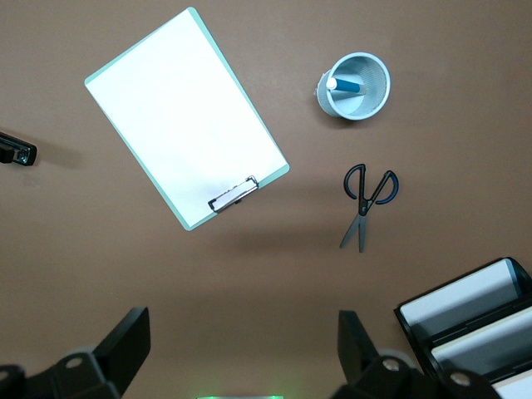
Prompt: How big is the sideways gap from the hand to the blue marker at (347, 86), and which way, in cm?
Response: right 13.0

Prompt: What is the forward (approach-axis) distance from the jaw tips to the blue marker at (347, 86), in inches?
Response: 12.8

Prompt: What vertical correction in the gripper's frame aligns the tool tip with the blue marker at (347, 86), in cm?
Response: up 18.9

